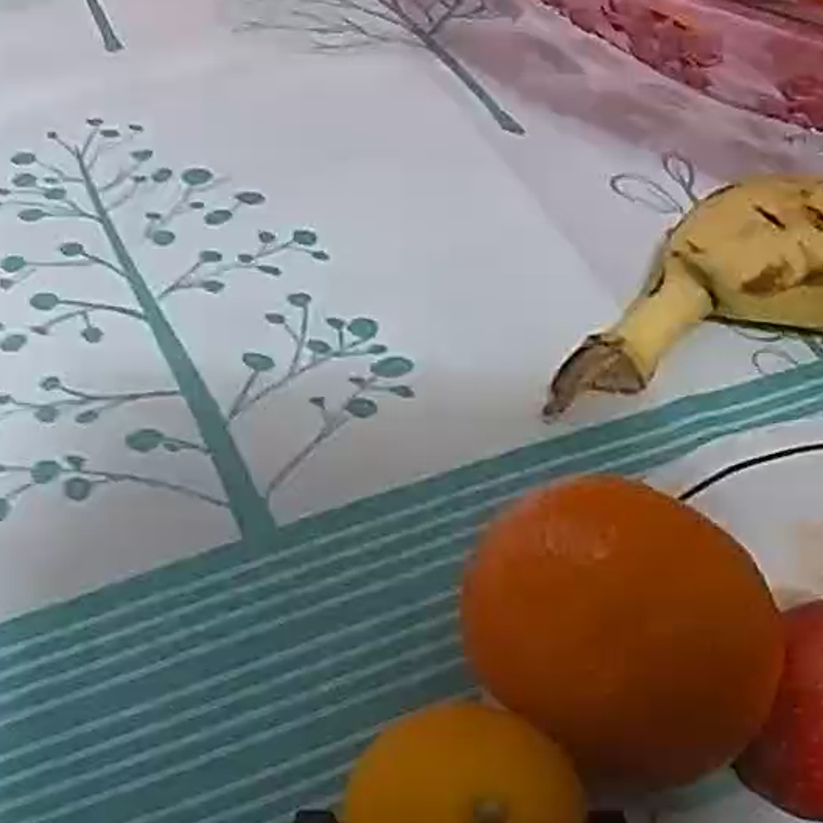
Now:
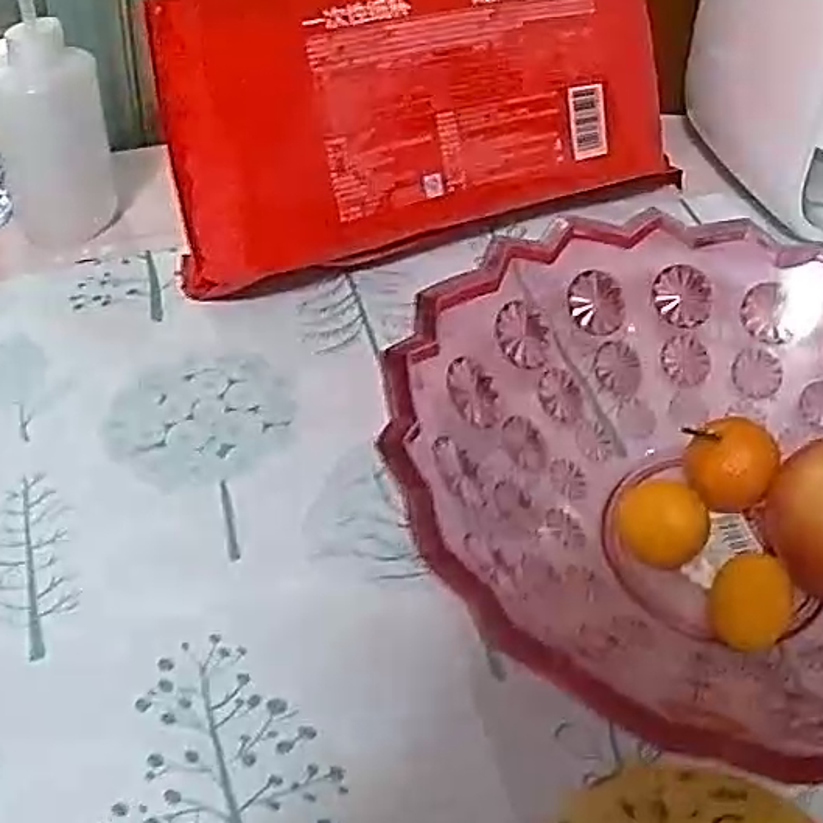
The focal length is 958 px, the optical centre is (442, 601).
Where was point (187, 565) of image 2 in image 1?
[47, 66]
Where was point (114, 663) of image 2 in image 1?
out of view
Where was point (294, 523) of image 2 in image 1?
[191, 13]
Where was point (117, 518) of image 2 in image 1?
out of view
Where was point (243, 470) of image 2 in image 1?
out of view
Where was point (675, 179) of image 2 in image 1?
out of view
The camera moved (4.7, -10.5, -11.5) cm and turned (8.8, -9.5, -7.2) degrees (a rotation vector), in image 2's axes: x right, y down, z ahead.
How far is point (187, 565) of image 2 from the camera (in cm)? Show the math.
Same point in image 1: (47, 66)
Lens distortion: too large to triangulate
Depth ≈ 36.1 cm
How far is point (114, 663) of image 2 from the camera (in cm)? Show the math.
Same point in image 1: out of view, so can't triangulate
Depth ≈ 33.5 cm
